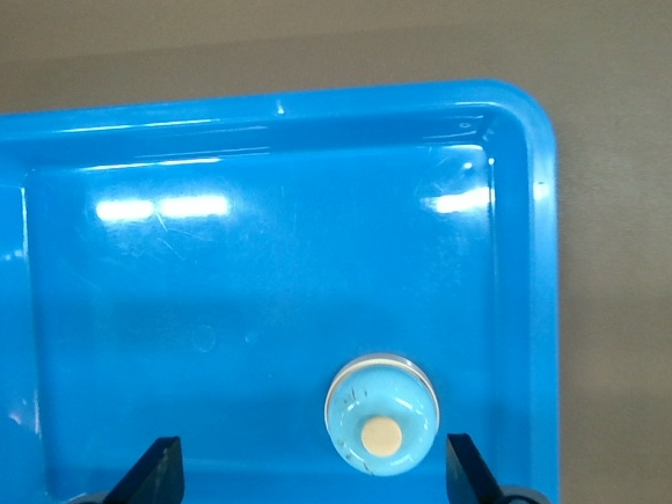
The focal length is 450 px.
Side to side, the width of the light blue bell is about 2.3 inches.
